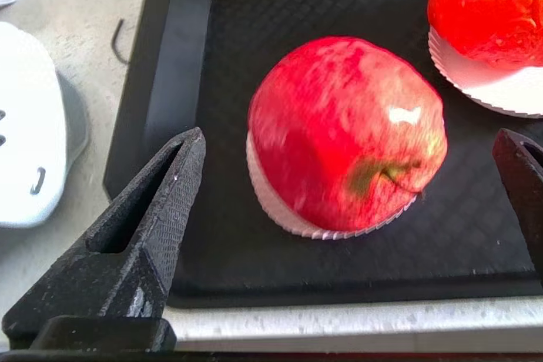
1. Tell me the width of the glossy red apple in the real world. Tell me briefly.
7.9 cm, roughly.
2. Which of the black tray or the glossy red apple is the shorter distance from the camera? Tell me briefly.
Should be the glossy red apple.
